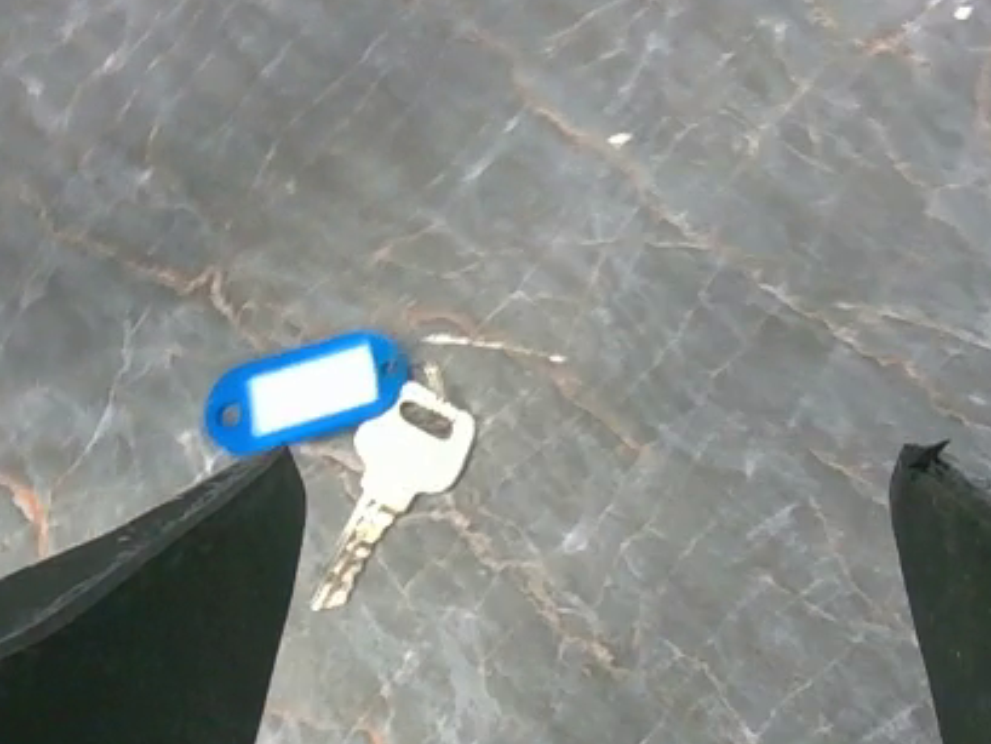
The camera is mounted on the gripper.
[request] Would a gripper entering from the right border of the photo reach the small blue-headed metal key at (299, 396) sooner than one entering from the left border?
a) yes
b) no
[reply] b
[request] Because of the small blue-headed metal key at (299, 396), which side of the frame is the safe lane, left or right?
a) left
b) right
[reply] b
